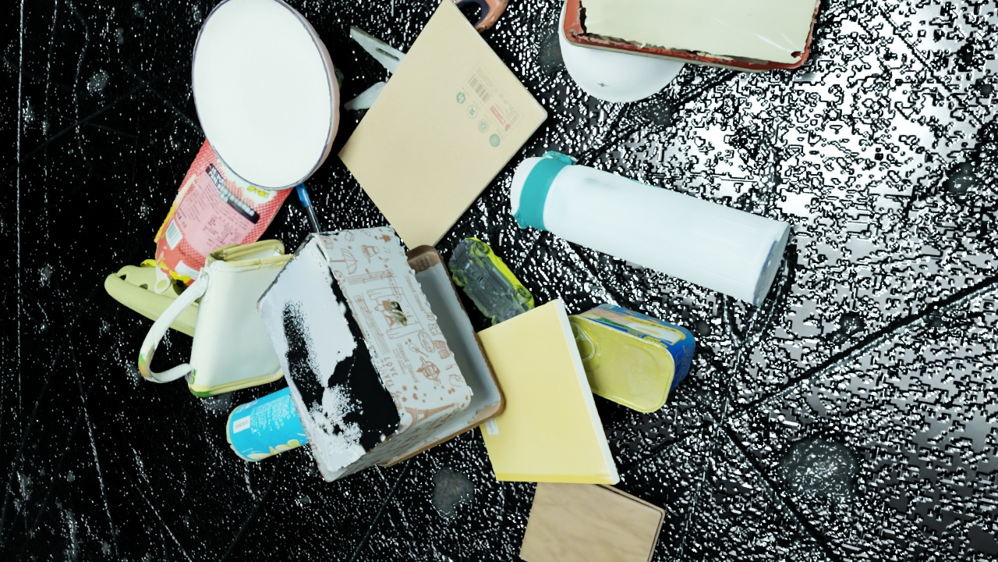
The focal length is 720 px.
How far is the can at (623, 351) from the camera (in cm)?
59.6
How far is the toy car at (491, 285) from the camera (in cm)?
67.4
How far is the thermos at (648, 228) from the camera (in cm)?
58.5
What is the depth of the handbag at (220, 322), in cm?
76.2
